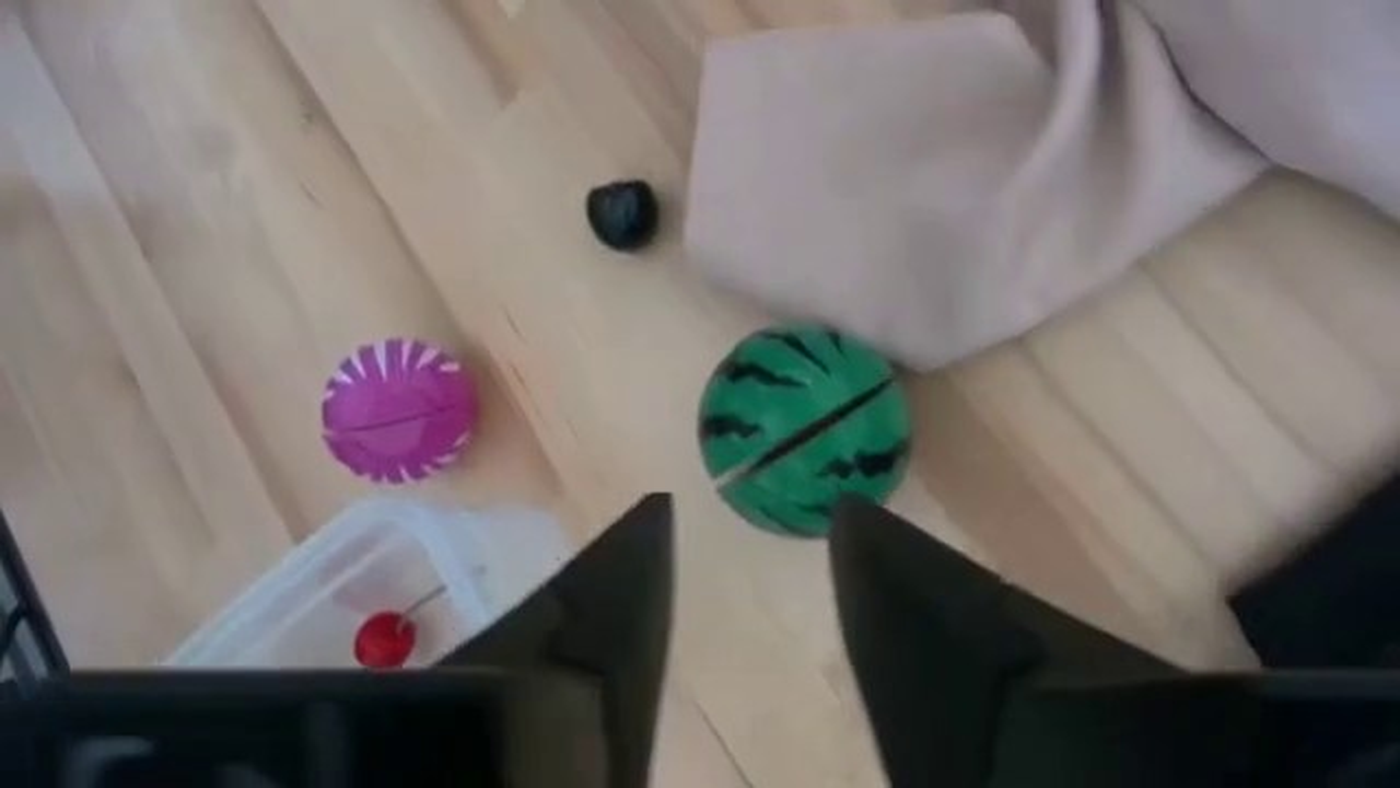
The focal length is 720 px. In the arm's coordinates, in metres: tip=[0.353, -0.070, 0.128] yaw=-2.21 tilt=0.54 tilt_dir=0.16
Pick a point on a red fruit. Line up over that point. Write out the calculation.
Red fruit: pixel (386, 635)
Where the gripper would land: (864, 472)
Offset right in the picture ≈ -0.198 m
Offset up in the picture ≈ -0.077 m
Picture right, in the arm's axes = (cos(yaw), sin(yaw)) = (cos(-2.21), sin(-2.21)) = (-0.597, -0.803)
Picture up, in the arm's axes = (-sin(yaw), cos(yaw)) = (0.803, -0.597)
Move = offset right × picture right + offset up × picture up = -0.198 × (-0.597, -0.803) + (-0.077) × (0.803, -0.597) = (0.056, 0.205) m
Goal = tip + move = (0.353, -0.070) + (0.056, 0.205) = (0.409, 0.135) m
Distance to move = √(0.056² + 0.205²) = 0.213 m
Lined up to begin with (within 0.02 m)? 0.213 ≥ 0.02, so no
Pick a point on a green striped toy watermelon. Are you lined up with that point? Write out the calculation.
Green striped toy watermelon: pixel (803, 412)
Where the gripper would land: (864, 472)
Offset right in the picture ≈ -0.015 m
Offset up in the picture ≈ 0.015 m
Picture right, in the arm's axes = (cos(yaw), sin(yaw)) = (cos(-2.21), sin(-2.21)) = (-0.597, -0.803)
Picture up, in the arm's axes = (-sin(yaw), cos(yaw)) = (0.803, -0.597)
Move = offset right × picture right + offset up × picture up = -0.015 × (-0.597, -0.803) + 0.015 × (0.803, -0.597) = (0.021, 0.003) m
Goal = tip + move = (0.353, -0.070) + (0.021, 0.003) = (0.374, -0.067) m
Distance to move = √(0.021² + 0.003²) = 0.021 m
Lined up (within 0.02 m)? 0.021 ≥ 0.02, so no
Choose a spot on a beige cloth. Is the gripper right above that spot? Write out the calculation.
Beige cloth: pixel (950, 163)
Where the gripper would land: (864, 472)
Offset right in the picture ≈ 0.020 m
Offset up in the picture ≈ 0.085 m
Picture right, in the arm's axes = (cos(yaw), sin(yaw)) = (cos(-2.21), sin(-2.21)) = (-0.597, -0.803)
Picture up, in the arm's axes = (-sin(yaw), cos(yaw)) = (0.803, -0.597)
Move = offset right × picture right + offset up × picture up = 0.020 × (-0.597, -0.803) + 0.085 × (0.803, -0.597) = (0.056, -0.067) m
Goal = tip + move = (0.353, -0.070) + (0.056, -0.067) = (0.409, -0.137) m
Distance to move = √(0.056² + (-0.067)²) = 0.087 m
Lined up (within 0.02 m)? 0.087 ≥ 0.02, so no
